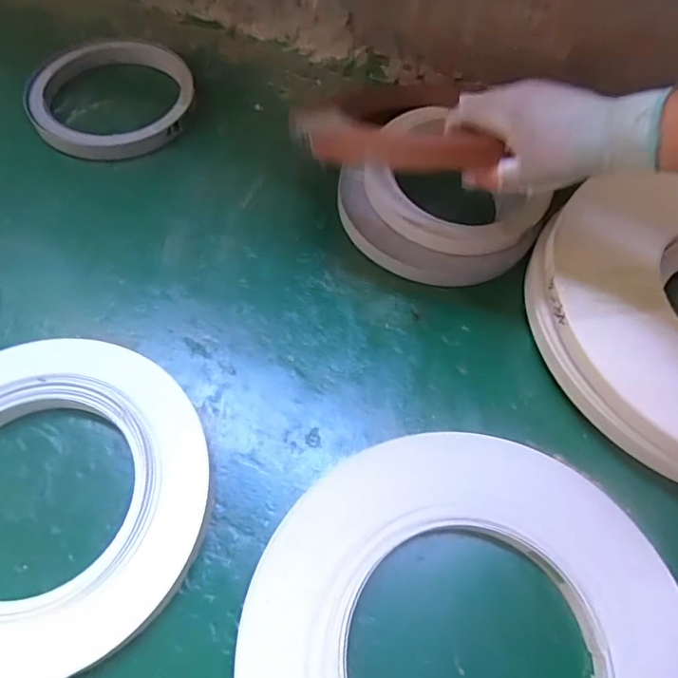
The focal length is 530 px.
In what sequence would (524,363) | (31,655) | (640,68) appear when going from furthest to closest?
(640,68)
(524,363)
(31,655)

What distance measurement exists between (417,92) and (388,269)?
24.6cm

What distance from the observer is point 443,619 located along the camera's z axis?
0.440 meters

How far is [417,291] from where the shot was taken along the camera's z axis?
582 mm

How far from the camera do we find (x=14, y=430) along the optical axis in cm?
49.0

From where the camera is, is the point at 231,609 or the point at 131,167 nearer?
the point at 231,609

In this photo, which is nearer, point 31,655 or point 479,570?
point 31,655

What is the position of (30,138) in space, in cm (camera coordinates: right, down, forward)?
(-40.0, -26.1, 69.2)

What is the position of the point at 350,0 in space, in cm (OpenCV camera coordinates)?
(1.5, -43.1, 67.9)

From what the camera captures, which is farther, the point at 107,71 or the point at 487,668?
the point at 107,71

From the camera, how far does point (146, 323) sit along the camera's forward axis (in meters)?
0.560

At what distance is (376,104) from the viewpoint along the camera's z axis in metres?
0.682

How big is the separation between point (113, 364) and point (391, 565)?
0.313 meters

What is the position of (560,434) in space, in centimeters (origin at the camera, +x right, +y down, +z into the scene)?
(21.2, 9.1, 51.0)

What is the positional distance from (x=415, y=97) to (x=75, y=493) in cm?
58.3

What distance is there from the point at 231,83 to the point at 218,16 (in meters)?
0.131

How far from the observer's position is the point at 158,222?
24.33 inches

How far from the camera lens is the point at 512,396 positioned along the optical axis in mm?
527

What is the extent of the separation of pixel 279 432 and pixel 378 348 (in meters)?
0.131

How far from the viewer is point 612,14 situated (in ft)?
1.892

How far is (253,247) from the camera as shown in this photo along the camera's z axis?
23.85 inches

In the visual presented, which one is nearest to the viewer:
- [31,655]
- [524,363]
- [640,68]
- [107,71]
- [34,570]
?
[31,655]

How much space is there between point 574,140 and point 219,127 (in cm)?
44.1
